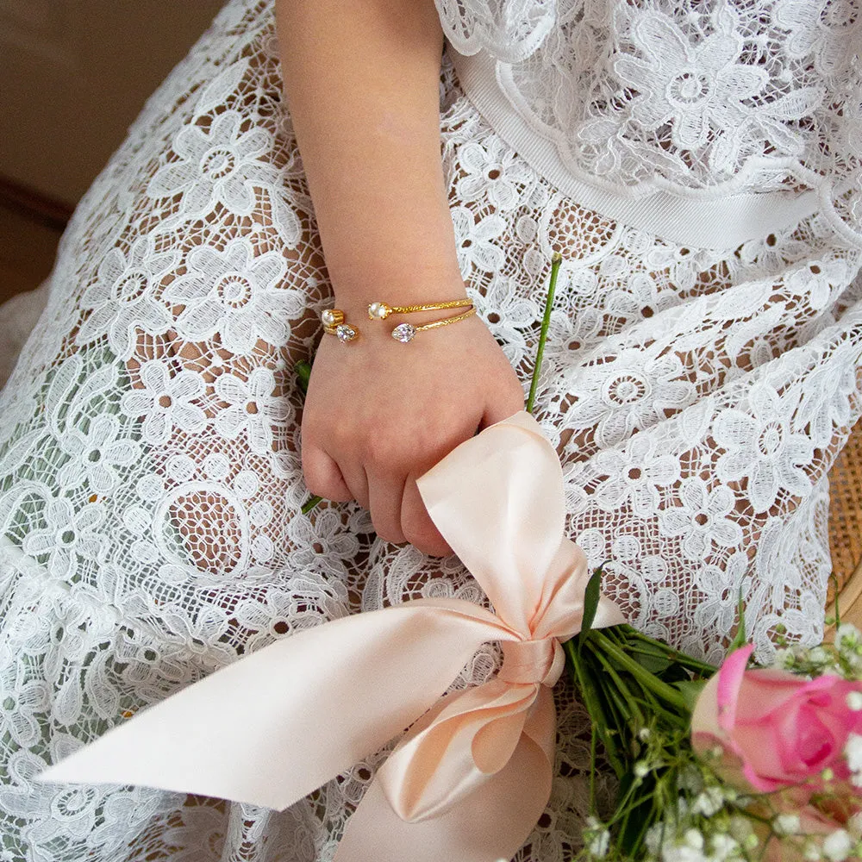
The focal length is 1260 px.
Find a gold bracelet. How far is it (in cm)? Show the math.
Location: (410, 309)
Endpoints: (369, 319), (475, 310)
Apparent span = √((475 − 369)² + (319 − 310)²) = 106 px
True span ≈ 3.1 cm
Distance = focal length × true span / apparent span = 1260 × 3.1 / 106 = 36.8 cm
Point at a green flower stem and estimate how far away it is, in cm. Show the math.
Location: (545, 327)
Endpoints: (529, 412), (559, 252)
Apparent span = √((559 − 529)² + (412 − 252)²) = 163 px
True span ≈ 4.9 cm
Distance = focal length × true span / apparent span = 1260 × 4.9 / 163 = 37.9 cm
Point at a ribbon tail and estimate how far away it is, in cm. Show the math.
Location: (294, 706)
Endpoints: (42, 778), (504, 627)
Apparent span = √((504 − 42)² + (778 − 627)²) = 486 px
True span ≈ 12.7 cm
Distance = focal length × true span / apparent span = 1260 × 12.7 / 486 = 32.9 cm
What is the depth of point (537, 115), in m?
0.383
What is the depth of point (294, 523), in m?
0.382
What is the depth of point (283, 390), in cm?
38.8
